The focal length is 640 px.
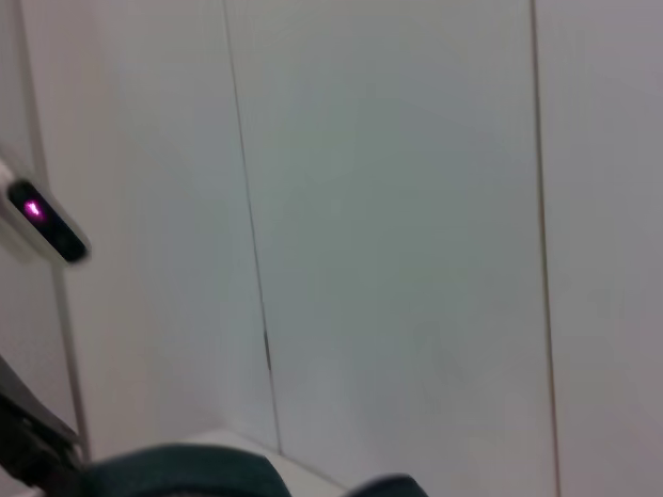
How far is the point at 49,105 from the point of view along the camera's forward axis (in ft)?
3.812

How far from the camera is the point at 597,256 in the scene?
42.3 centimetres

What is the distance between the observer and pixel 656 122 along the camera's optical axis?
0.382 m

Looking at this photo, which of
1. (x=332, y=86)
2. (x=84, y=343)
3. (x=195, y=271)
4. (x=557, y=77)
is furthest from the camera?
(x=84, y=343)

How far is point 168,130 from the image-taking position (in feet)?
2.780

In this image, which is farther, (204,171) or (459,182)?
(204,171)

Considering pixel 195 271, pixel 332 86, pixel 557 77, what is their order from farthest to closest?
pixel 195 271 → pixel 332 86 → pixel 557 77

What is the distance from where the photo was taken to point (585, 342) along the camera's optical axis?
0.439m

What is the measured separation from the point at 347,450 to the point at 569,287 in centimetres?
31.3

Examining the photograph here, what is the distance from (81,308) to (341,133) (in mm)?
799

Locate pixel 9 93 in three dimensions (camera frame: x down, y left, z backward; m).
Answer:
(-0.296, 0.615, -1.254)

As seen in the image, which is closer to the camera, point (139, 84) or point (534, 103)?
point (534, 103)

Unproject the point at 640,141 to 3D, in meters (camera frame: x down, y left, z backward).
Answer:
(-0.065, -0.185, -0.391)

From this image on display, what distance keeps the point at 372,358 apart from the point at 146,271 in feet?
1.560

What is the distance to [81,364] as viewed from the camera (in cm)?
126.1

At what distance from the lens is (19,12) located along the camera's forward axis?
1220 mm

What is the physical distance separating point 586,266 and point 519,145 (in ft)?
0.311

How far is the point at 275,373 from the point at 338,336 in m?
0.134

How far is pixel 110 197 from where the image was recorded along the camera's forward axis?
101.9 centimetres

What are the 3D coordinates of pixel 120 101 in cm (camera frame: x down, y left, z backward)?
(-21.1, 30.4, -94.2)

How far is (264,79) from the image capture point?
0.673 meters

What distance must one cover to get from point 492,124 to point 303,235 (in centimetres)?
25.2

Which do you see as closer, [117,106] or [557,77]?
[557,77]
